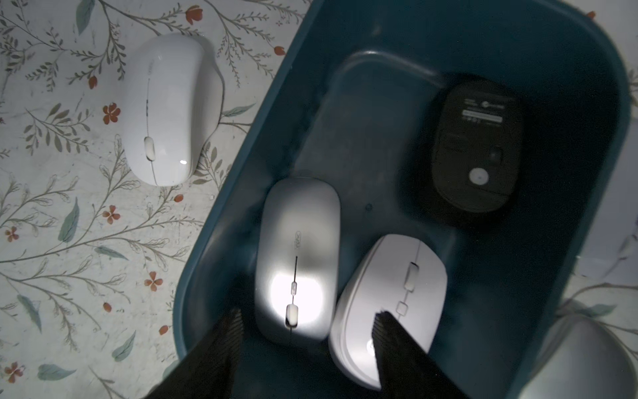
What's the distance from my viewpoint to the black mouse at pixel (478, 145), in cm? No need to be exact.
14 cm.
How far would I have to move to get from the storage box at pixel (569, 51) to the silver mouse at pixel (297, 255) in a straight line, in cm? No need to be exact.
18 cm.
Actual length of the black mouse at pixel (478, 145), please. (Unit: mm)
89 mm.
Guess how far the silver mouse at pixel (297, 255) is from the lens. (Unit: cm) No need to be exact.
15 cm.
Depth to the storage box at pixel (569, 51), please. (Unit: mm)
116 mm.
